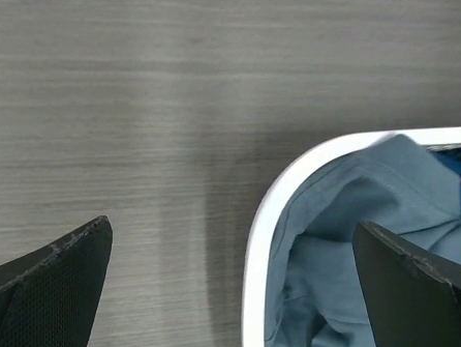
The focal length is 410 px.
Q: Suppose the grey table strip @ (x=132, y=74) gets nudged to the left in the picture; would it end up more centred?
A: no
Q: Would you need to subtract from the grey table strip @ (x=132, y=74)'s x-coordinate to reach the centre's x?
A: no
